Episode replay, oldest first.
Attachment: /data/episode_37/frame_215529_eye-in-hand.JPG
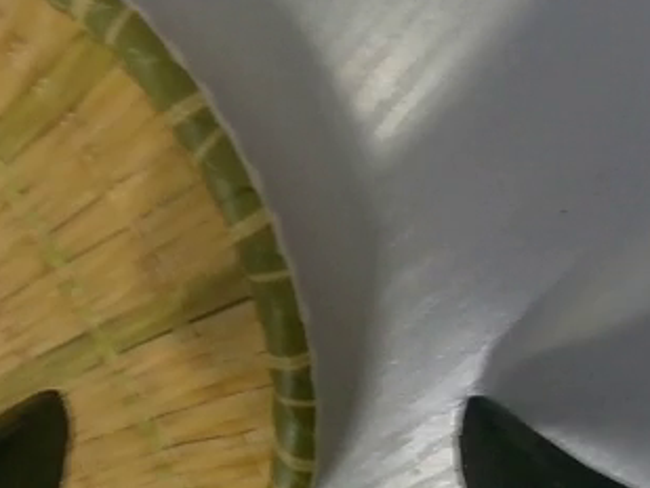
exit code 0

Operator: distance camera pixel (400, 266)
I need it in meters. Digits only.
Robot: 0.146
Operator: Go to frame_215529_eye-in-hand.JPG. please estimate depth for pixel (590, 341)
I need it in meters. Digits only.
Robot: 0.137
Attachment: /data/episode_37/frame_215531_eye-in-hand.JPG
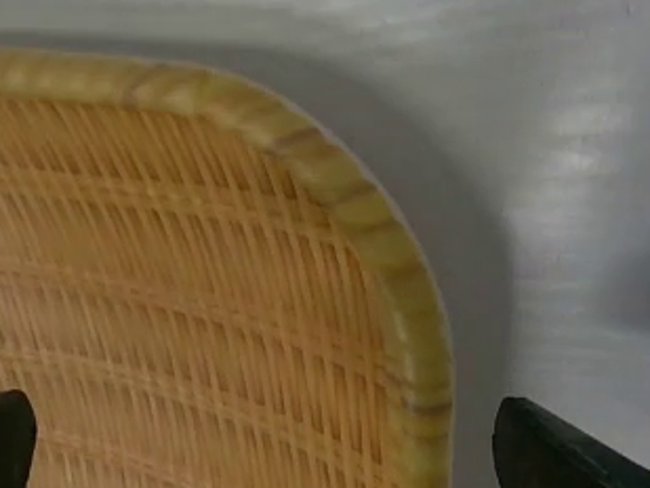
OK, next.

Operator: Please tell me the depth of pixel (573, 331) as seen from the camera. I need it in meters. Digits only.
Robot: 0.170
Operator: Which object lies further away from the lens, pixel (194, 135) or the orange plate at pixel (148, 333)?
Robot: orange plate at pixel (148, 333)
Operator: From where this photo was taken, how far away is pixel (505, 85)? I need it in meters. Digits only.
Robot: 0.157
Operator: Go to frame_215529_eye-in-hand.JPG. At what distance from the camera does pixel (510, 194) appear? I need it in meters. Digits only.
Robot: 0.134
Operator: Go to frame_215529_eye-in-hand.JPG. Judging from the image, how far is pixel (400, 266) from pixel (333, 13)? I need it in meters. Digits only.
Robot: 0.044
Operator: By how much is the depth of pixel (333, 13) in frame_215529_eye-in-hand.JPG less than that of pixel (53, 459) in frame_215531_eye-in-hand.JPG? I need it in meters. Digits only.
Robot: 0.127
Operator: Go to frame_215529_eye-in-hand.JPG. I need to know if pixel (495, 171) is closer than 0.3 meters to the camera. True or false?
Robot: true
